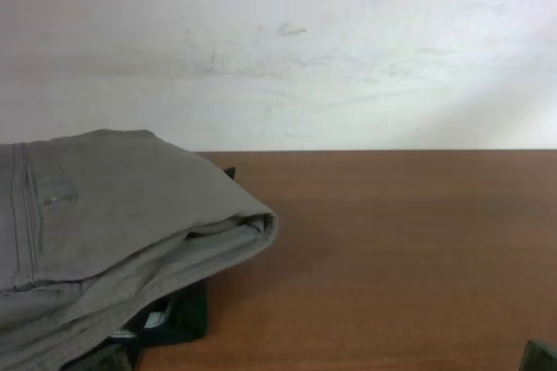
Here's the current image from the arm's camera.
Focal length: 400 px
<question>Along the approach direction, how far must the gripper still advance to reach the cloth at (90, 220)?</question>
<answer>~20.3 centimeters</answer>
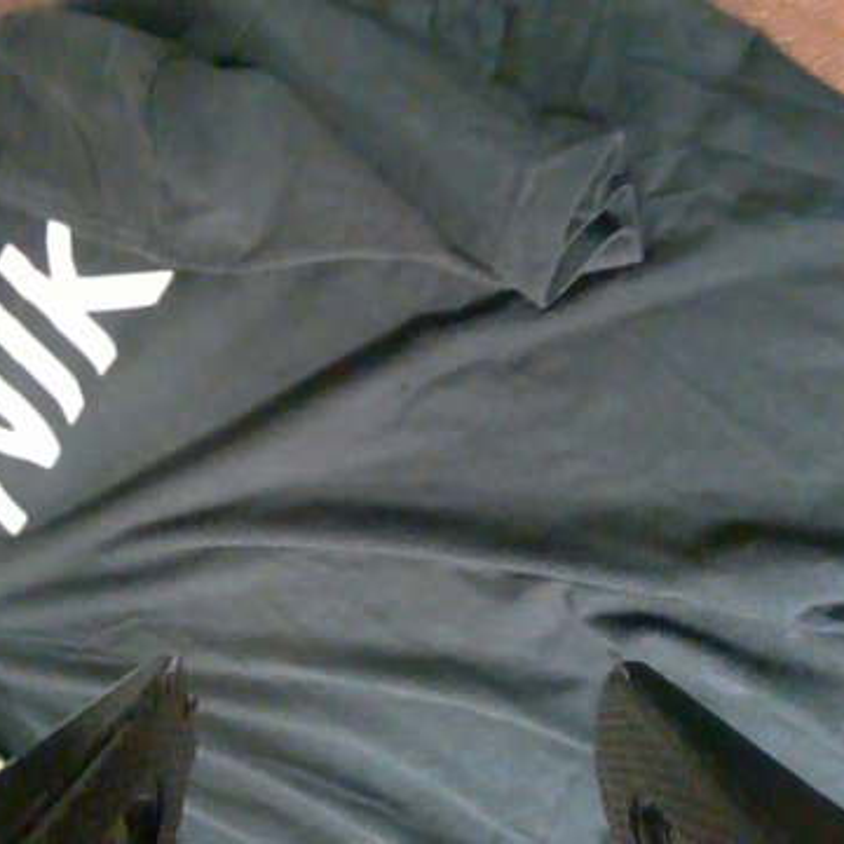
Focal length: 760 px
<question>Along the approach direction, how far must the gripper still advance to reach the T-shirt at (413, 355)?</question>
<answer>~23.6 centimeters</answer>
